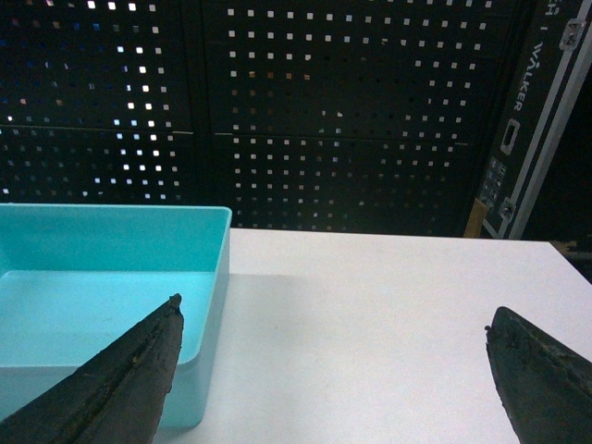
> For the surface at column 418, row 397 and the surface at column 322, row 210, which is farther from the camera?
The surface at column 322, row 210.
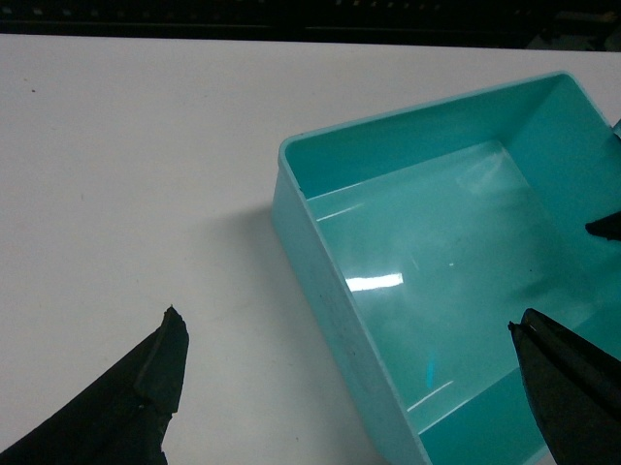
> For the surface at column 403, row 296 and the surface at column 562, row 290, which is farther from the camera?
The surface at column 562, row 290.
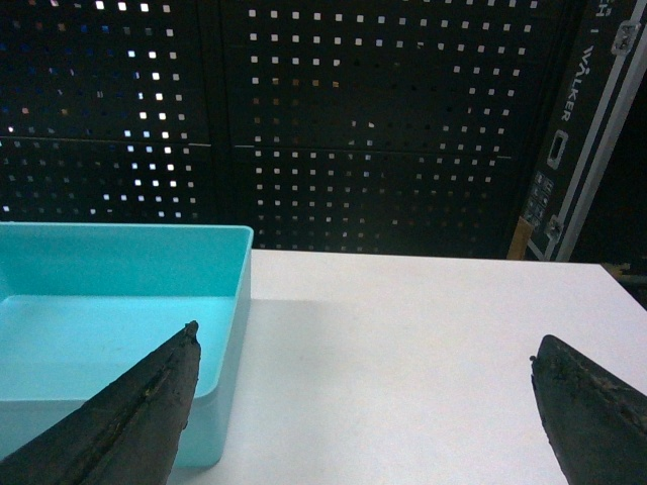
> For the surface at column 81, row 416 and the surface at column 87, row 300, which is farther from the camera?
The surface at column 87, row 300.
